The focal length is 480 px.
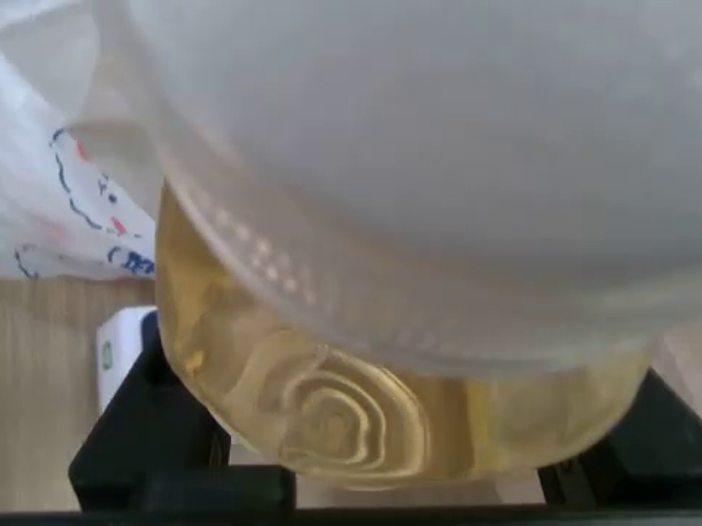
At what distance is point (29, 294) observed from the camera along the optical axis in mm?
316

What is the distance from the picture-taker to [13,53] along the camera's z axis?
29.2 cm

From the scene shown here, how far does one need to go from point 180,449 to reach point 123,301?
0.313 m

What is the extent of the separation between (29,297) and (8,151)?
0.106 metres

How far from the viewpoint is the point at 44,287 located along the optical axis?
32.3 centimetres

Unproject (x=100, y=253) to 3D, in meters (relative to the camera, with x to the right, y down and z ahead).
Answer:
(-0.160, -0.006, 0.297)

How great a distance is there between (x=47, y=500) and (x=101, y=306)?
0.128 metres

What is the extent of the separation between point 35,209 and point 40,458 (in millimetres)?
154

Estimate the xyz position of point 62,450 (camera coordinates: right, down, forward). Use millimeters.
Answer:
(-183, 119, 293)

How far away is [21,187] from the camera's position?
0.267 meters

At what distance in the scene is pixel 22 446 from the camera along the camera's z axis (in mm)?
282

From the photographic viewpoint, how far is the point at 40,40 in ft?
0.982

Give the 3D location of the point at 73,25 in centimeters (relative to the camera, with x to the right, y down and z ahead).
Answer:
(-18.7, -16.1, 31.1)

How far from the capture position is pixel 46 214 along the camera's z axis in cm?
27.4

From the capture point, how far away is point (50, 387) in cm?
30.2

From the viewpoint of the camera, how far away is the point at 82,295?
13.19 inches
